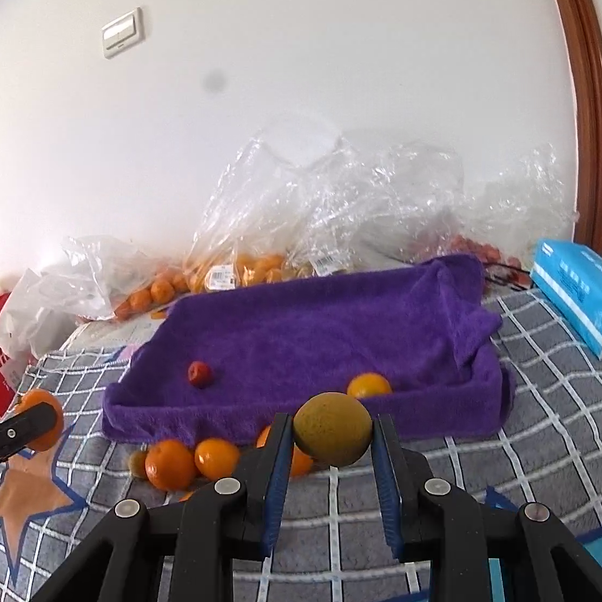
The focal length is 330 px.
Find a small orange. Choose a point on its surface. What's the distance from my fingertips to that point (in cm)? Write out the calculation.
Where the fingertips would meet: pixel (335, 431), depth ~ 12.9 cm
Small orange: pixel (368, 386), depth ~ 23.9 cm
Forward = object depth - fingertip depth = 23.9 - 12.9 = 11.0 cm
Right of the fingertips ~ 2.5 cm
Down from the fingertips ~ -0.3 cm
Total distance = sqrt(forward**2 + right**2 + down**2) = sqrt(11.0**2 + 2.5**2 + (-0.3)**2) = 11.3 cm
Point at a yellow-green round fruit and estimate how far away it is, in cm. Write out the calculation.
Pixel: (333, 429)
Edge pixels: (303, 404), (364, 452)
Size in the image = sqrt((364 - 303)**2 + (452 - 404)**2) = 78 px
Physical size ~ 2.7 cm
Depth = focal length * physical size / size in the image = 330 * 2.7 / 78 = 11.4 cm
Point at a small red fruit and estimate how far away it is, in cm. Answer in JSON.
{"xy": [199, 374], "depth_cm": 29.6}
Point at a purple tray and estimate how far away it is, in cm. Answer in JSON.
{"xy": [326, 323], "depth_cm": 36.2}
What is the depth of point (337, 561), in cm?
16.3
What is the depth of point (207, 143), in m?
0.449
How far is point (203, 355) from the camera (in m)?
0.350
